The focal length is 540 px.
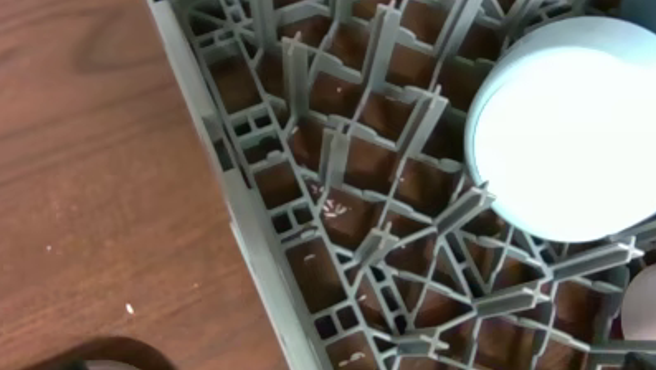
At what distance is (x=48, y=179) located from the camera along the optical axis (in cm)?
34.4

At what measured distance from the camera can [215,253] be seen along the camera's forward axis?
334mm

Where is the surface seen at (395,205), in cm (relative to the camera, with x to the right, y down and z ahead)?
(4.1, 1.3, 32.4)

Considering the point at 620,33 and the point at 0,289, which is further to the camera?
the point at 0,289

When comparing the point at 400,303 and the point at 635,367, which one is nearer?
the point at 635,367

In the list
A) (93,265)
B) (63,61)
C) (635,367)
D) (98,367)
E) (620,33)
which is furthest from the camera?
(63,61)

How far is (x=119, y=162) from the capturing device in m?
0.349

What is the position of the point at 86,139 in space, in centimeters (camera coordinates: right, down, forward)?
(-15.6, -2.9, 35.3)

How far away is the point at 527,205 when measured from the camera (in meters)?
0.274

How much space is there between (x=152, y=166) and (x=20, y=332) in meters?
0.125

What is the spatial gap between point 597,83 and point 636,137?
1.18 inches

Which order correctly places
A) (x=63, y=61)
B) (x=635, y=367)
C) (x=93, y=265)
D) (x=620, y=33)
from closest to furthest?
(x=635, y=367), (x=620, y=33), (x=93, y=265), (x=63, y=61)

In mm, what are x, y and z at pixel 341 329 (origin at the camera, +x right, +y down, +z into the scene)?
(8, 83, 306)

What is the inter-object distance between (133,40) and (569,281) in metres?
0.329

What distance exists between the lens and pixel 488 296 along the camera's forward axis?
0.998 ft

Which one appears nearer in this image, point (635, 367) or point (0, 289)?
point (635, 367)

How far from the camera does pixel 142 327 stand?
1.047 ft

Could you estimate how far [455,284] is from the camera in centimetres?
31.9

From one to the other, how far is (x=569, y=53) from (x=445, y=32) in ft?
0.345

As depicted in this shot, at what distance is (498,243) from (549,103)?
97 millimetres

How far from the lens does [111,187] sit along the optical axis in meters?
0.344

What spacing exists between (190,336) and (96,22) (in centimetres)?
22.5

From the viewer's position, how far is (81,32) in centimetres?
37.5
